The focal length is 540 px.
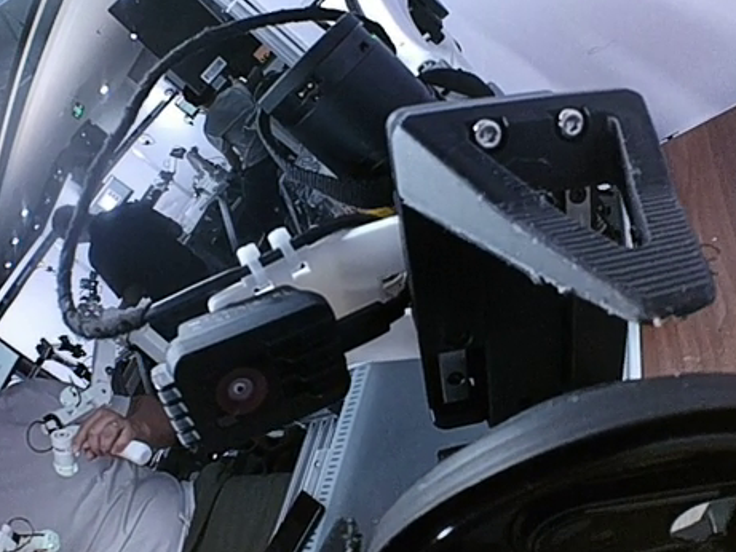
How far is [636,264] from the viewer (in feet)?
0.26

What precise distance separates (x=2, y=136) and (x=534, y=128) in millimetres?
5067

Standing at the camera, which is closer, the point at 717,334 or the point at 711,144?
the point at 717,334

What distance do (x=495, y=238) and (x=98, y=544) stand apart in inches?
38.72

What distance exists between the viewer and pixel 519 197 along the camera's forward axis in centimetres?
9.9

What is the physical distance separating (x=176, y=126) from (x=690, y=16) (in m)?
3.72

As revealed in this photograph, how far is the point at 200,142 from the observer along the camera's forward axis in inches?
144.66

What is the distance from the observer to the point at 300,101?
0.20m

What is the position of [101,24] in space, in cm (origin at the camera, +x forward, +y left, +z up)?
(388.6, 228.7, 210.8)

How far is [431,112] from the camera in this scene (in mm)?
121

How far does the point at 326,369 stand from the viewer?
0.526ft

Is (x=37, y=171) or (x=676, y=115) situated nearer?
(x=676, y=115)

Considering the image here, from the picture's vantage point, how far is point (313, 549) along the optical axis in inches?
27.16

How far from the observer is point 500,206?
99mm

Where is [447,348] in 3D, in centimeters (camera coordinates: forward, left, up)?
(16.1, -2.4, -2.2)

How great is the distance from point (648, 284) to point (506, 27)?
0.68 metres

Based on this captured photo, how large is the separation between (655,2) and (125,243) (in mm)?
2561

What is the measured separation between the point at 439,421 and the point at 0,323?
3.47 m

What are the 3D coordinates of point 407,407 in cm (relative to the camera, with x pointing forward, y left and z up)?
(74.3, -5.5, -18.4)

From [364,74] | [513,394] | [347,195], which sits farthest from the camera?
[347,195]

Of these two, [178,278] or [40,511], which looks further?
[178,278]

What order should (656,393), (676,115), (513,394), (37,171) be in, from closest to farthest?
(656,393) → (513,394) → (676,115) → (37,171)

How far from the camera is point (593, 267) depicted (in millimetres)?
82
